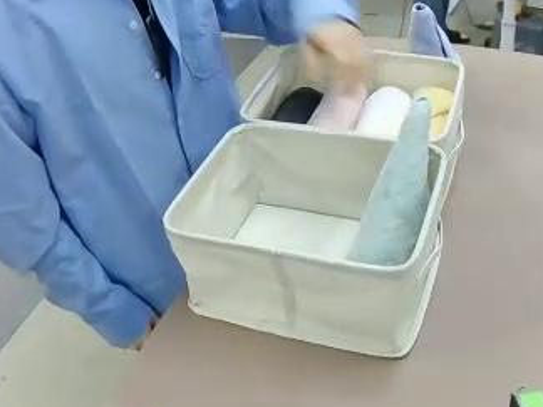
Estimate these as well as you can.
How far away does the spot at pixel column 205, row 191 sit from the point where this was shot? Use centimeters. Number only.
74.3

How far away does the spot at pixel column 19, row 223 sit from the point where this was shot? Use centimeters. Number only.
64.6

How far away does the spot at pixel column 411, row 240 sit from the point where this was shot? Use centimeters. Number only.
66.8

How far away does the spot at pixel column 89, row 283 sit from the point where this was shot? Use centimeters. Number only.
73.2

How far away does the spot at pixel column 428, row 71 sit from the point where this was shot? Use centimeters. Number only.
88.9

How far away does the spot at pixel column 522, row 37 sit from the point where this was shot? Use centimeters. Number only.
273.6

